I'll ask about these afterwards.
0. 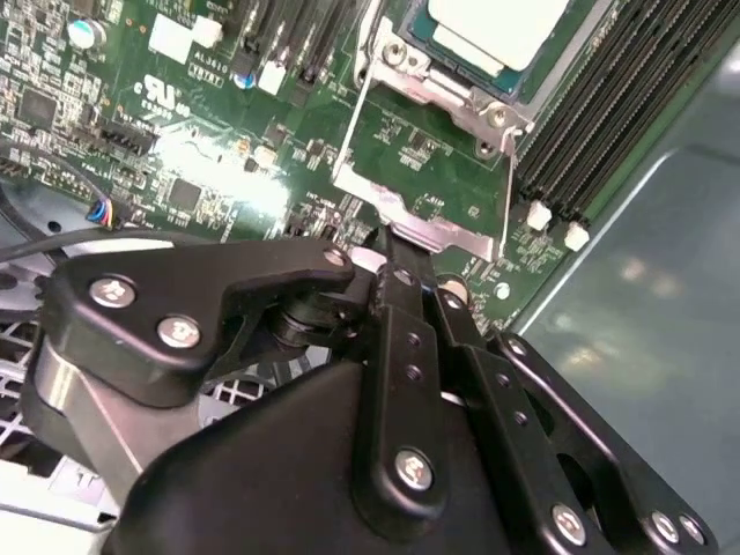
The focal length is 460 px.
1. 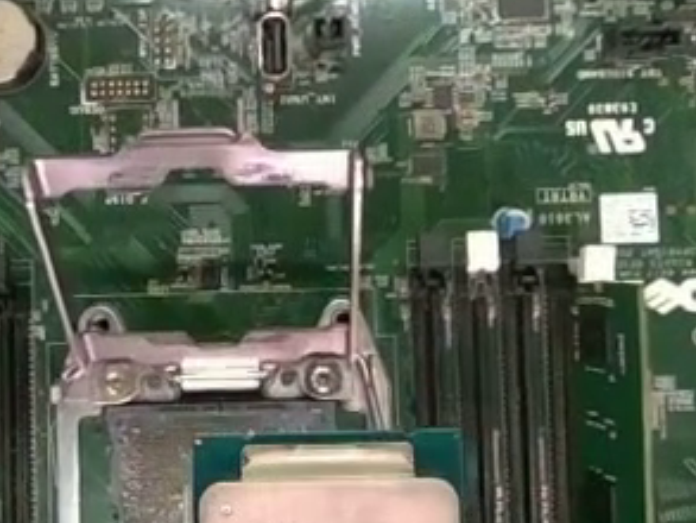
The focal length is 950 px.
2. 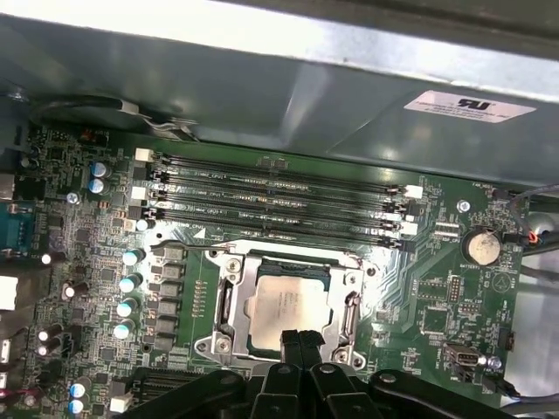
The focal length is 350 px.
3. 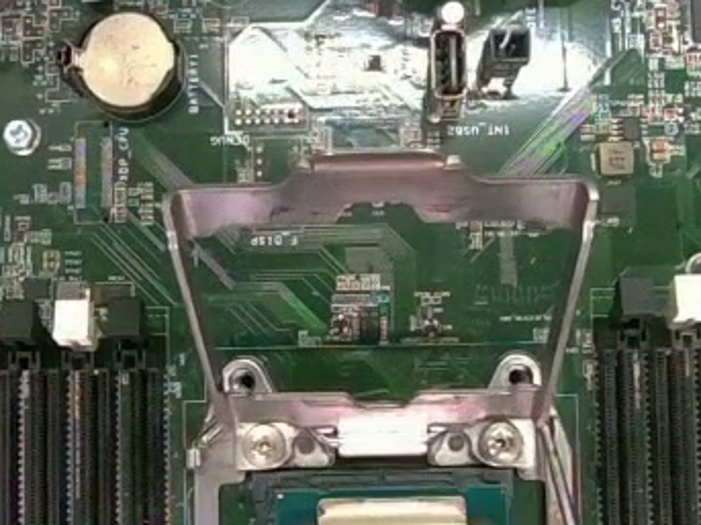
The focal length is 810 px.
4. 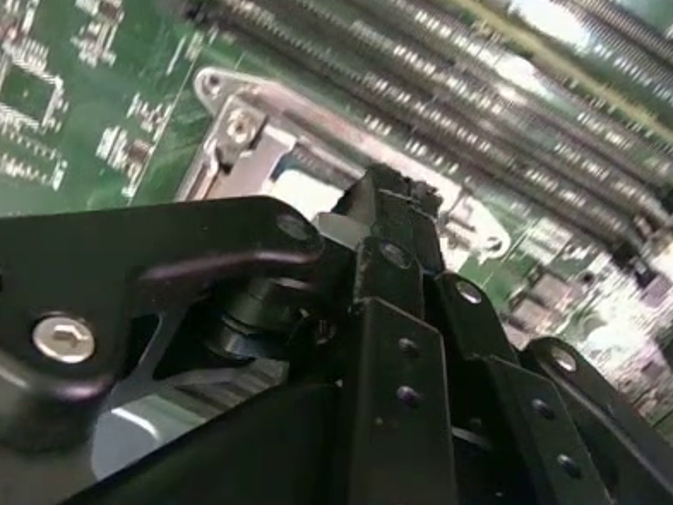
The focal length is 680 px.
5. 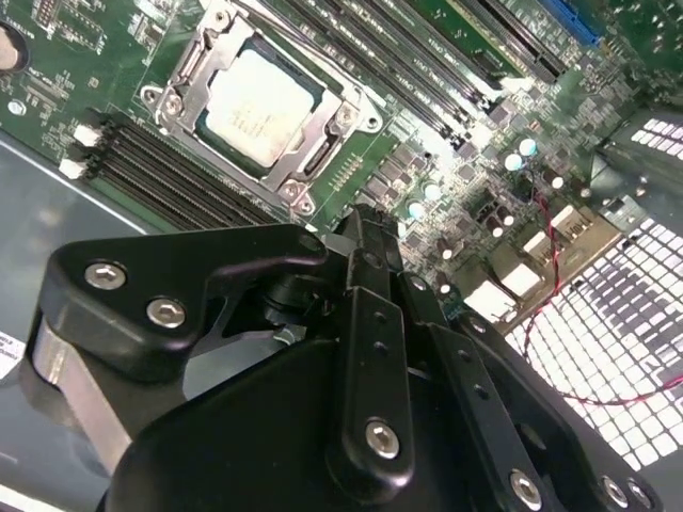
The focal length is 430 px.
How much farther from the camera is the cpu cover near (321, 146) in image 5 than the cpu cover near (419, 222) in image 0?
4.8 cm.
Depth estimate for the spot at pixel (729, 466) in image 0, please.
24.8 cm.
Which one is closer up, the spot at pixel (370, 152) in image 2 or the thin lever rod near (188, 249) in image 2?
The spot at pixel (370, 152) in image 2.
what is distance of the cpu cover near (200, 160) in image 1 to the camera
21.5 cm.
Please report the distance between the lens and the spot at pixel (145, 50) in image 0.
16.2 cm.
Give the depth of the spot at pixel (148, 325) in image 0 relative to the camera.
6.7 cm.
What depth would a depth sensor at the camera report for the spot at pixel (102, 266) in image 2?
19.8 cm.
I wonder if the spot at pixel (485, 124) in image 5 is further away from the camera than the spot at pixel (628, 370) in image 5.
Yes.
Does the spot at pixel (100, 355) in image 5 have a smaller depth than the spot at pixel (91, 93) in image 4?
Yes.
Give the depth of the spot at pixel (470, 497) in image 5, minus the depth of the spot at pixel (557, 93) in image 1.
-15.4 cm.
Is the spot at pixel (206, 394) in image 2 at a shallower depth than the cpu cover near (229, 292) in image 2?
Yes.
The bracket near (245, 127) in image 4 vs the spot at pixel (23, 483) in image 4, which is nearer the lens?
The spot at pixel (23, 483) in image 4.
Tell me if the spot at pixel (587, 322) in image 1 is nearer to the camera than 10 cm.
No.
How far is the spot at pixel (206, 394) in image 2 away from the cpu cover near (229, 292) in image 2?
10.3 cm.
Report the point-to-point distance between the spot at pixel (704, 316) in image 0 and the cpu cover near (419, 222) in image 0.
11.1 cm.
